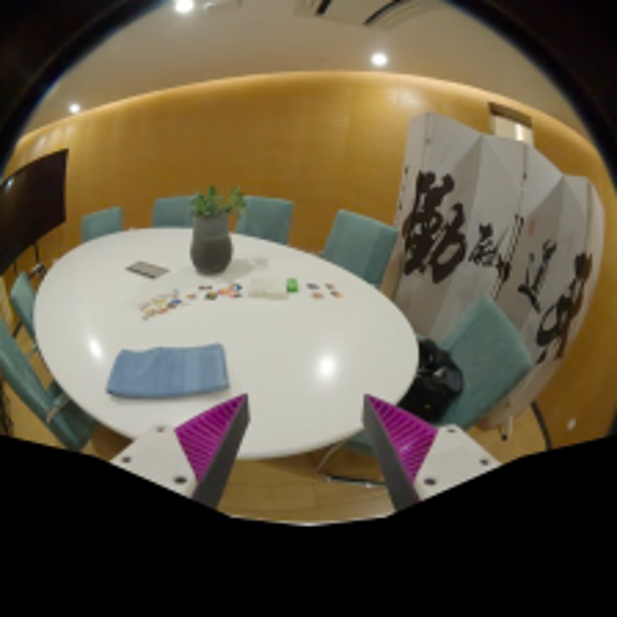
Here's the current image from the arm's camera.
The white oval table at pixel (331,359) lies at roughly 0.695 metres from the camera.
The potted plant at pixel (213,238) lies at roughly 0.951 metres from the camera.
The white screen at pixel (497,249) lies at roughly 1.092 metres from the camera.
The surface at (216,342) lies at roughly 0.688 metres from the camera.
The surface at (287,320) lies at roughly 0.830 metres from the camera.
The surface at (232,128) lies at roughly 2.459 metres from the camera.
